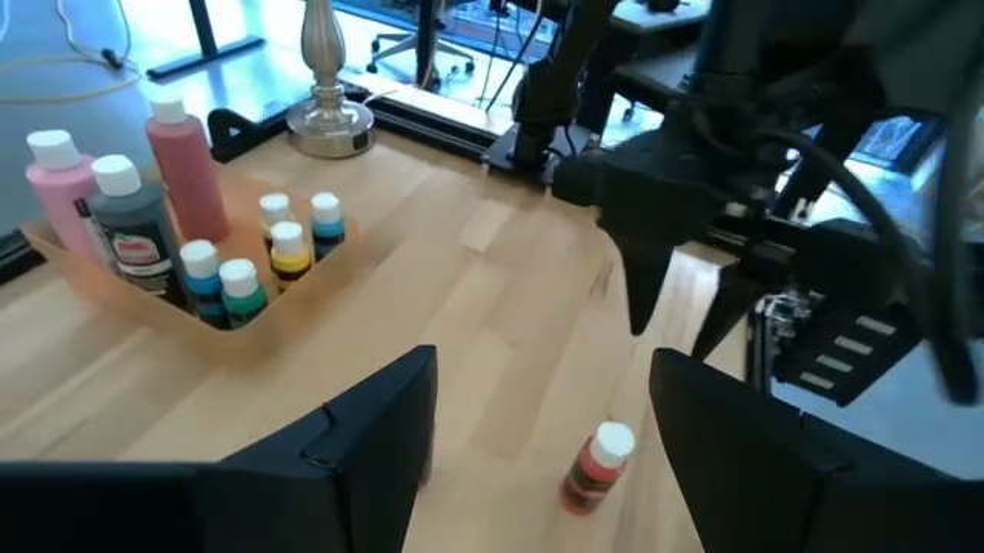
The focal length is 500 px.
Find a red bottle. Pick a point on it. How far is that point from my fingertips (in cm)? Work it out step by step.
Where the fingertips would meet: at (542, 368), depth ≈ 11.0 cm
Red bottle: at (176, 132), depth ≈ 47.6 cm
Ahead = object depth - fingertip depth = 47.6 - 11.0 = 36.6 cm
Right of the fingertips ≈ -32.0 cm
Down from the fingertips ≈ -16.3 cm
Straight-line distance = √(ahead² + right² + down²) = √(36.6² + (-32.0)² + (-16.3)²) = 51.3 cm
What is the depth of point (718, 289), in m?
0.268
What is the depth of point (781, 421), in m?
0.071
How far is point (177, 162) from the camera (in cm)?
49.2
